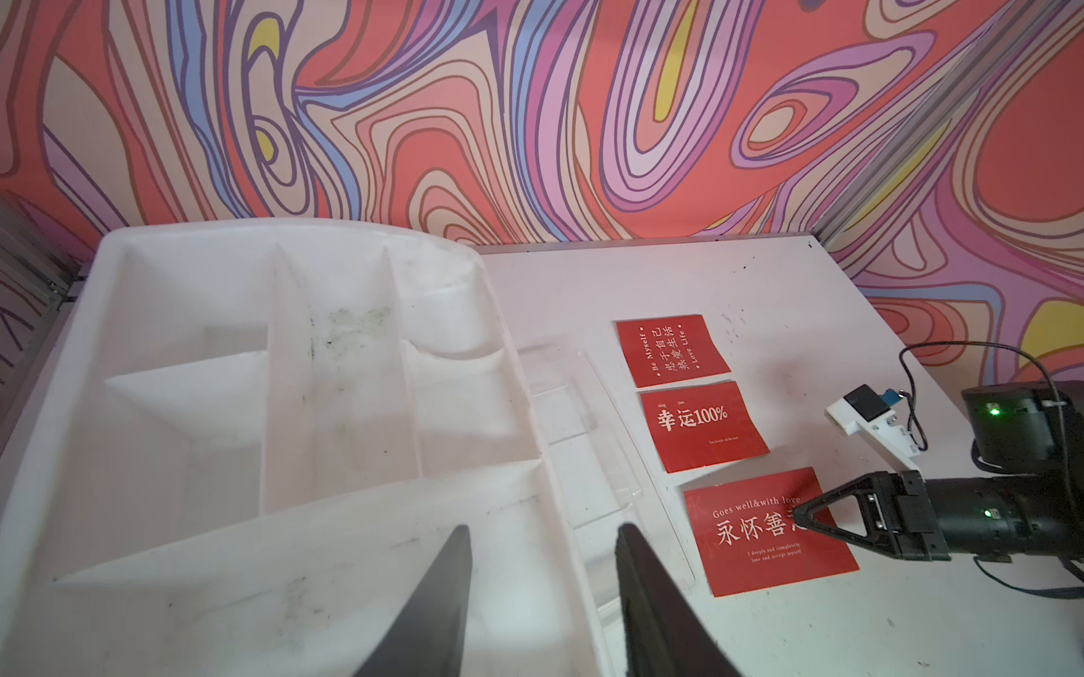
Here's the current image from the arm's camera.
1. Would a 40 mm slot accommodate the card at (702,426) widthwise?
No
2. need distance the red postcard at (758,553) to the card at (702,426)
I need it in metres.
Approx. 0.134 m
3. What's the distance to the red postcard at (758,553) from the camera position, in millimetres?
Approx. 400 mm
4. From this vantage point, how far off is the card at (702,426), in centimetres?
Approx. 47.2 cm
